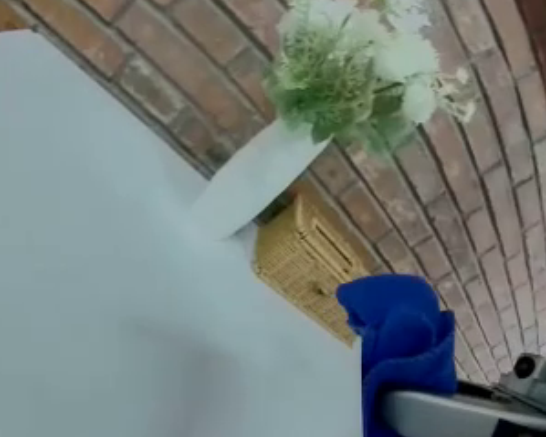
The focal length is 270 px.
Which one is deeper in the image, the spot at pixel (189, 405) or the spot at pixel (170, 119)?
spot at pixel (170, 119)
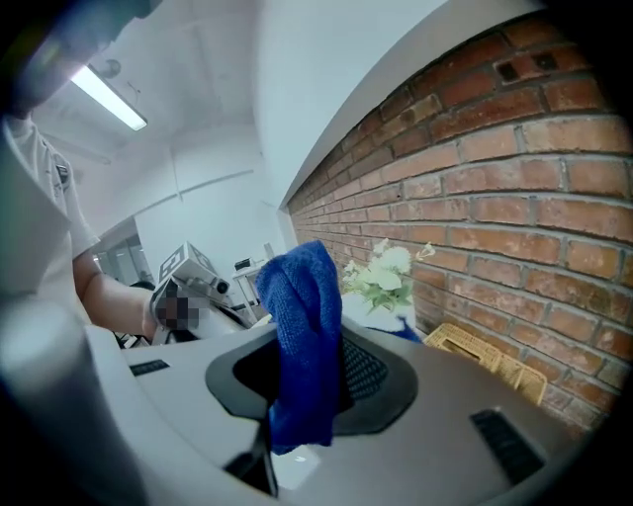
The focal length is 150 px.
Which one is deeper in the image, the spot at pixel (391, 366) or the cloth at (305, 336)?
cloth at (305, 336)
